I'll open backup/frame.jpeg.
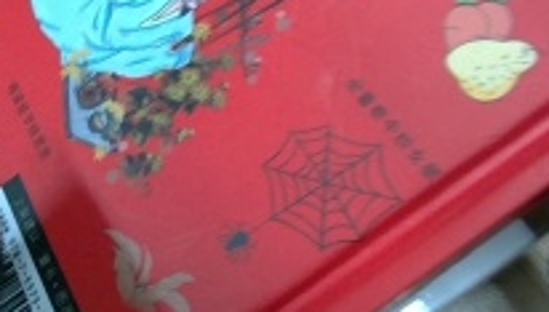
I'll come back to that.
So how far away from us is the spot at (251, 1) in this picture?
9.5 centimeters

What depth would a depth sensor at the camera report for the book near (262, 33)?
9.3 centimeters

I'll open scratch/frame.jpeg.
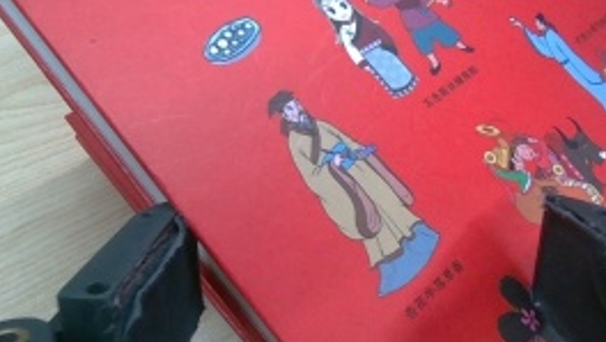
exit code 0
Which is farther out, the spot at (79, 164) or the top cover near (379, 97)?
the spot at (79, 164)

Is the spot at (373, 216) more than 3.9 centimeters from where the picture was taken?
yes

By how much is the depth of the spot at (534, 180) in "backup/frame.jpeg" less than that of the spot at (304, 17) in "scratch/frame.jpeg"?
2.7 centimeters

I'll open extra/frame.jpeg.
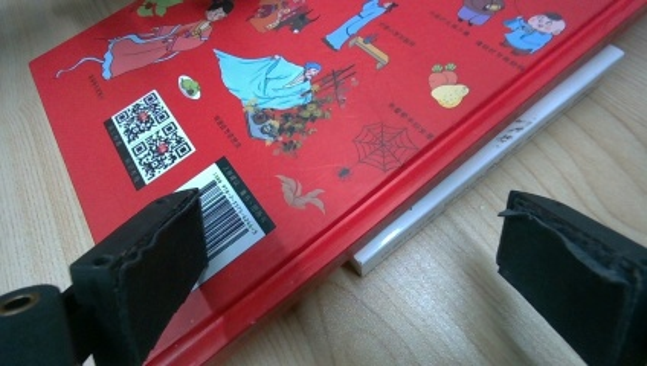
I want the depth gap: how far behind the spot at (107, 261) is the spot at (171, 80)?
8.5 centimeters

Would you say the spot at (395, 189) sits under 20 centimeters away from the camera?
yes

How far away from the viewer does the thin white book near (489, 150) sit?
11.5 centimeters

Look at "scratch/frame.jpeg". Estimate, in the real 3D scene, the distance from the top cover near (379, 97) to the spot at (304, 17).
2.3 centimeters

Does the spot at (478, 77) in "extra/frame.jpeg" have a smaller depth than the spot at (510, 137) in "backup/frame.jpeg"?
no

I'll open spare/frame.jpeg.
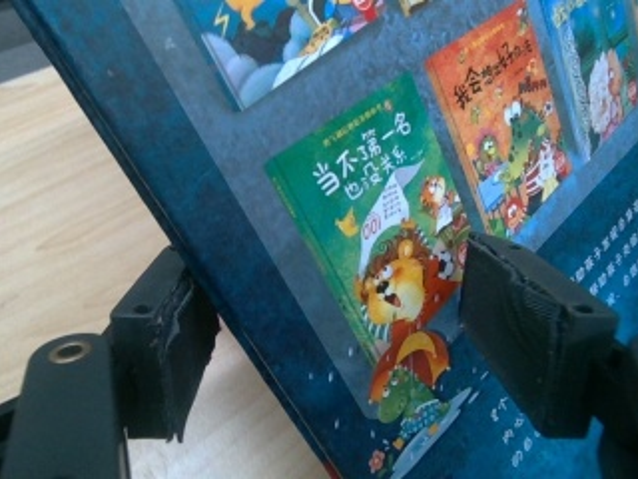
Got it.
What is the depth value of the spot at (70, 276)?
25.5 centimeters

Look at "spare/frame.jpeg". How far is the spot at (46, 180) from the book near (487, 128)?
30.2 centimeters

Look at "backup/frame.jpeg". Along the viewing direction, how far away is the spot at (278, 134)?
8.6 centimeters

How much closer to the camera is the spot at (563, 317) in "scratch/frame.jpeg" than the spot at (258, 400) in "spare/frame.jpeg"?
14.4 centimeters

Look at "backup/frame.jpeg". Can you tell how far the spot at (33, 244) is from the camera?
8.8 centimeters

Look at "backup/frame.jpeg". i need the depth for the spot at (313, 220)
8.1 centimeters

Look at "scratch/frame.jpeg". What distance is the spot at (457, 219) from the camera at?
9.2 centimeters

